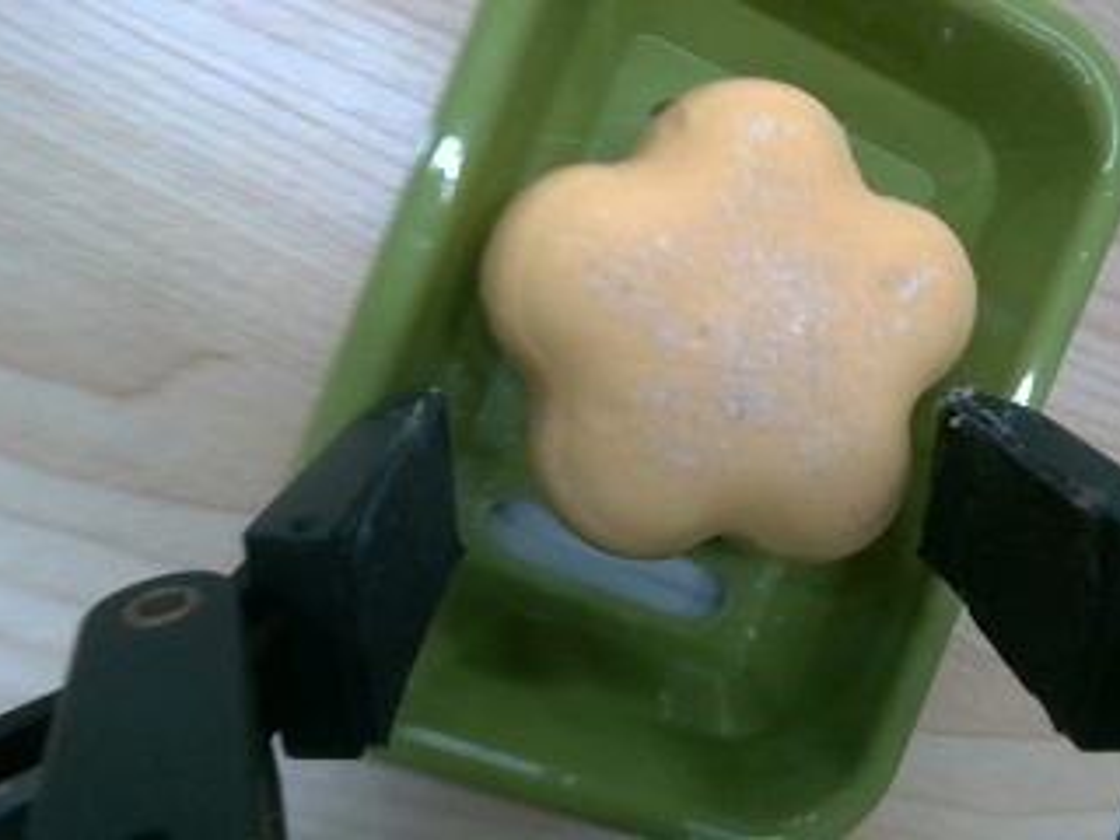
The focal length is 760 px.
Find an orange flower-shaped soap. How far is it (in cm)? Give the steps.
Position in the image: (729, 302)
Opposite edges: (538, 460), (941, 221)
Apparent span = √((941 − 538)² + (460 − 221)²) = 469 px
Real span ≈ 4.8 cm
Distance = focal length × real span ÷ apparent span = 760 × 4.8 ÷ 469 = 7.8 cm
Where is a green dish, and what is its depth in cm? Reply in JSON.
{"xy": [680, 726], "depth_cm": 11.9}
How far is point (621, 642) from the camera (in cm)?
12.7
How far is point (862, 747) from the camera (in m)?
0.107
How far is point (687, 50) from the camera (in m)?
0.118
